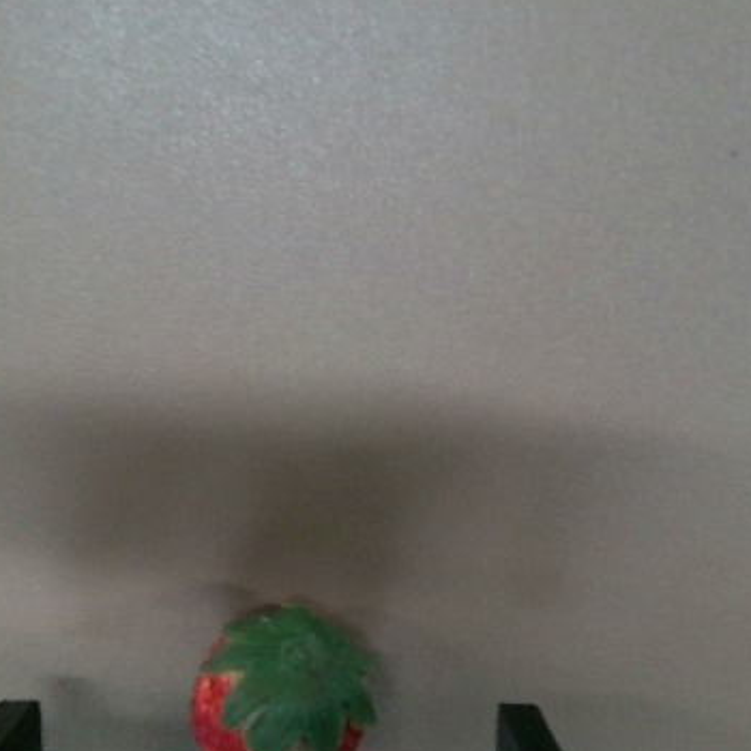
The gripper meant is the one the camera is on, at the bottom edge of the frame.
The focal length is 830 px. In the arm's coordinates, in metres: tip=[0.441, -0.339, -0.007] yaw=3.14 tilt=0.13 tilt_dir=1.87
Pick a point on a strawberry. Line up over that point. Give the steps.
Strawberry: at (284, 713)
Spot straight below the gripper: (270, 727)
Error right in the picture ~ 0.004 m
Error up in the picture ~ 0.017 m
Picture right, in the arm's axes = (cos(yaw), sin(yaw)) = (cos(3.14), sin(3.14)) = (-1.000, 0.002)
Picture up, in the arm's axes = (-sin(yaw), cos(yaw)) = (-0.002, -1.000)
Move = error right * picture right + error up * picture up = 0.004 * (-1.000, 0.002) + 0.017 * (-0.002, -1.000) = (-0.004, -0.017) m
Target = tip + move = (0.441, -0.339) + (-0.004, -0.017) = (0.437, -0.356) m
Distance to move = sqrt((-0.004)**2 + (-0.017)**2) = 0.017 m
Lined up before the move (within 0.02 m)? 0.017 < 0.02, so yes
